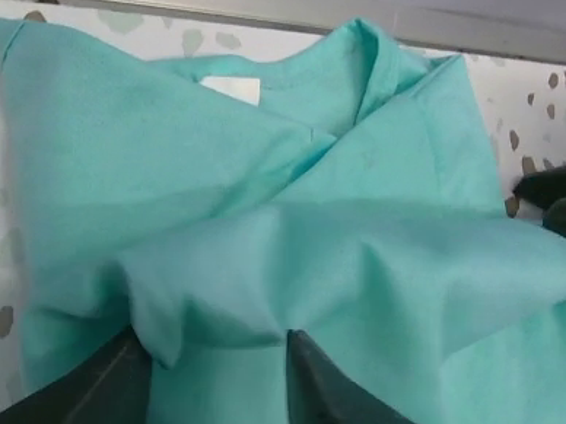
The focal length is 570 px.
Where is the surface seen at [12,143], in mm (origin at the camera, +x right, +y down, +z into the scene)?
(-87, -22, 178)

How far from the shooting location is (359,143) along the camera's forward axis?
9.47 inches

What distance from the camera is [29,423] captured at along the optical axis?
0.262 feet

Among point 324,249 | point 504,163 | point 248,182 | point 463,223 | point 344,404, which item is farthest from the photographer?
point 504,163

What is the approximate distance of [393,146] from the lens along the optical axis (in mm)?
251

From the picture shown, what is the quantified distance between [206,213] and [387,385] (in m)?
0.087

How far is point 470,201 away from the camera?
0.903 feet

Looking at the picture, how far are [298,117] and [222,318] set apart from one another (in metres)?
0.113

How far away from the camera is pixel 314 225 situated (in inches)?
7.53

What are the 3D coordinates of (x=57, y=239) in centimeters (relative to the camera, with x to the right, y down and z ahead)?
(-6.8, 0.8, 16.8)

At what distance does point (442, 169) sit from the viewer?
0.879 feet

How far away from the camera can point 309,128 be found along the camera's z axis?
0.762 ft

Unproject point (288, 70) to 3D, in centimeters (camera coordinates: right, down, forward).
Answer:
(0.2, -6.1, 25.0)

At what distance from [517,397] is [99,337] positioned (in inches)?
7.36

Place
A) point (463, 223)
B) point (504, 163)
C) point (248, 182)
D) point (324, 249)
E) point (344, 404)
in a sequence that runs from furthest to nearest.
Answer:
point (504, 163) > point (463, 223) > point (248, 182) > point (324, 249) > point (344, 404)

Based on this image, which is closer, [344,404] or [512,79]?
[344,404]

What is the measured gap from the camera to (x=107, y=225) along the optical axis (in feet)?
0.584

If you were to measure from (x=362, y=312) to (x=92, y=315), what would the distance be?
0.297 feet

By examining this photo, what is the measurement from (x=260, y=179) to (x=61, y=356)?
0.320 feet

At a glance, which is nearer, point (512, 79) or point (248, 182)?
point (248, 182)

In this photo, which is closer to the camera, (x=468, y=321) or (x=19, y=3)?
(x=19, y=3)

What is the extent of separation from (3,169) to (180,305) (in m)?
0.078

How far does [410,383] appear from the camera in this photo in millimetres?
198
